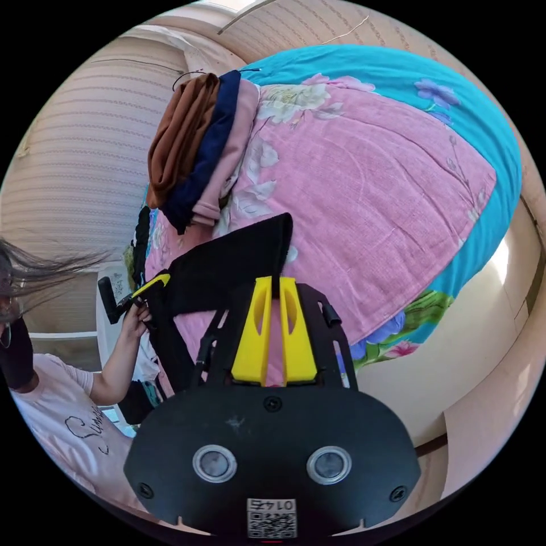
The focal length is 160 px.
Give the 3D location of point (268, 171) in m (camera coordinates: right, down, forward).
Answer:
(-0.010, -0.172, 0.226)

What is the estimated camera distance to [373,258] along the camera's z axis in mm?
138

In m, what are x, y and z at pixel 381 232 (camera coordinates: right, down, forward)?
(0.104, -0.044, 0.132)

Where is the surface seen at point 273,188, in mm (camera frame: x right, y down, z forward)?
(-3, -135, 221)

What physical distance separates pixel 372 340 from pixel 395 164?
19.5 centimetres

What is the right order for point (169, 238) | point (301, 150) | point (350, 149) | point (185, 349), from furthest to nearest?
point (169, 238), point (185, 349), point (301, 150), point (350, 149)

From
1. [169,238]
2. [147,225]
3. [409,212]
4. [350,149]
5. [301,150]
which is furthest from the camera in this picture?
[147,225]

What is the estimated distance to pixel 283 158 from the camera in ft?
0.679

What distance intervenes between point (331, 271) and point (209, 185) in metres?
0.239

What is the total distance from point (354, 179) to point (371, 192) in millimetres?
26

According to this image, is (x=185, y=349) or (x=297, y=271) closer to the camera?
(x=297, y=271)

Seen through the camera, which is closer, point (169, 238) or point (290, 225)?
point (290, 225)

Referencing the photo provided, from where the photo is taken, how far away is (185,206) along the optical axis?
223 millimetres

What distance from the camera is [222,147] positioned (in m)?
0.219

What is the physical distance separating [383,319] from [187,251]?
17.91 inches

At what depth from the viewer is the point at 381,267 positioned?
134mm

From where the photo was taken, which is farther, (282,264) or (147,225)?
(147,225)

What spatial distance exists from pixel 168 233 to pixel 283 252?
543mm

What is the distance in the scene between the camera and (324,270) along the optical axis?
171mm

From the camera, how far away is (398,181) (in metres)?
0.115

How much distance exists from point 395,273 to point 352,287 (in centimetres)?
4.6

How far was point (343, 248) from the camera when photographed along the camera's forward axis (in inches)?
6.21

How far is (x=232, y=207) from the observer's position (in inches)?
10.65
